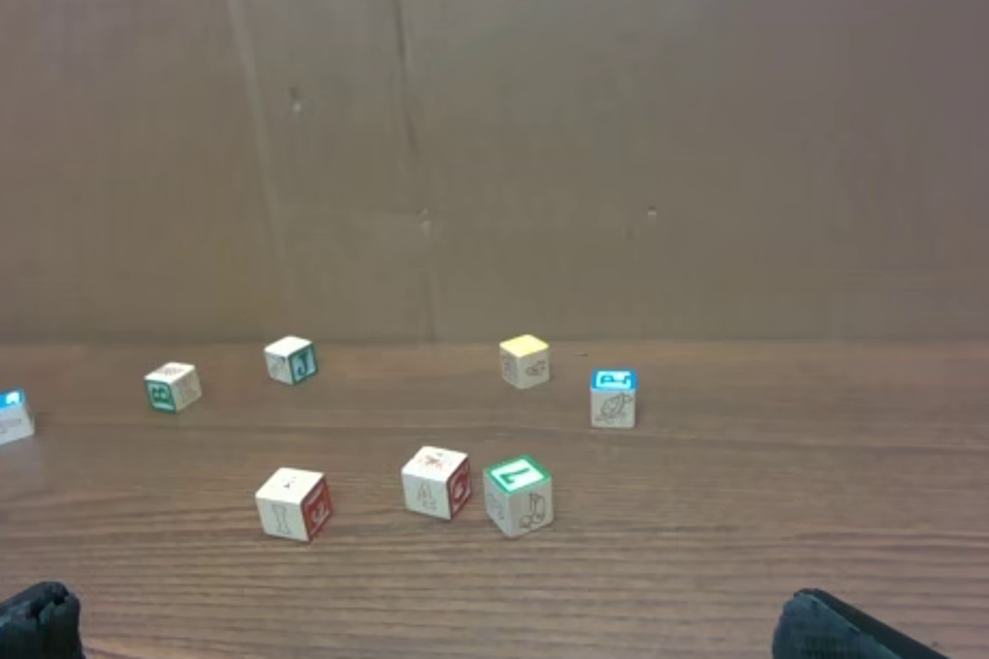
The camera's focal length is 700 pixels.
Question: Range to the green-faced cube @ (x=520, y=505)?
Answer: 15.1in

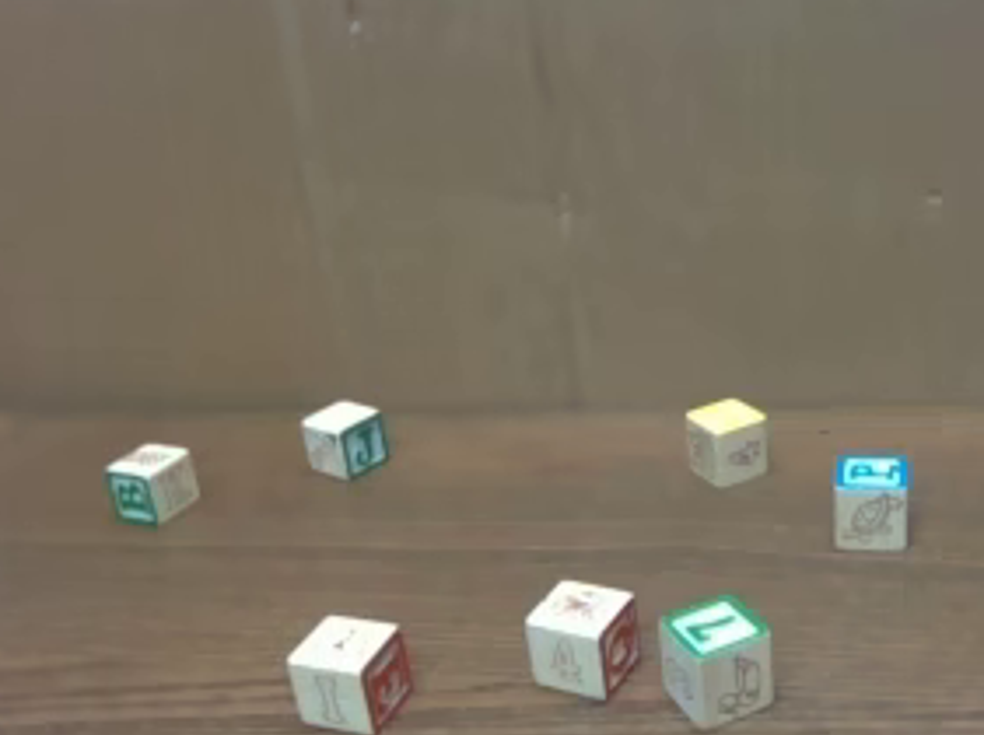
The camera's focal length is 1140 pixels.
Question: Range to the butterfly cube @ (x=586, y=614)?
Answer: 16.1in

